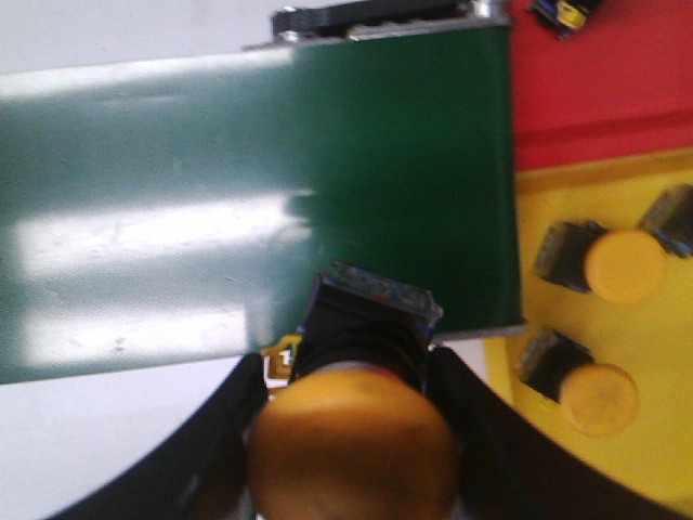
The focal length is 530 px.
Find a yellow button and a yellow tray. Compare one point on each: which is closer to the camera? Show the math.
Yellow button: at (624, 262), depth: about 25.5 cm
Yellow tray: at (645, 338), depth: about 33.7 cm
Compare the depths: 25.5 < 33.7
Answer: yellow button
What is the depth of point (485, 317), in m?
0.265
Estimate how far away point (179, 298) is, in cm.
26.1
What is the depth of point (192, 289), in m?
0.261
